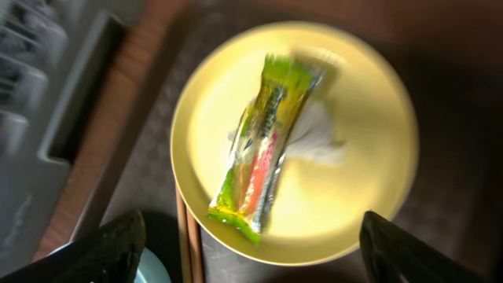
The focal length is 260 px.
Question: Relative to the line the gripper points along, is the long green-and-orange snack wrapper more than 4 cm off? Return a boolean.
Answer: false

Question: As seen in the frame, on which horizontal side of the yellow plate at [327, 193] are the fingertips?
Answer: left

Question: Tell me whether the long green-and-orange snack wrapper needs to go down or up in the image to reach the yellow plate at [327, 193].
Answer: down

